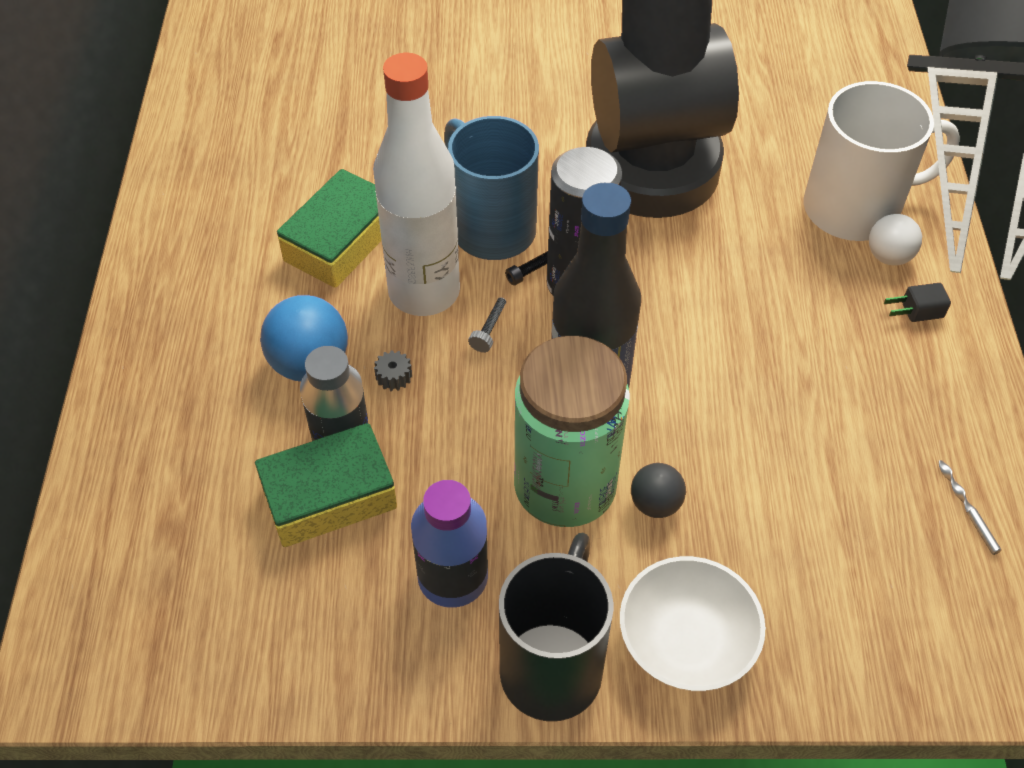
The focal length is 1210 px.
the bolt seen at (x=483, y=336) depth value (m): 0.959
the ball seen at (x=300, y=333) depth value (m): 0.905
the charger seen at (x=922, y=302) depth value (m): 0.976
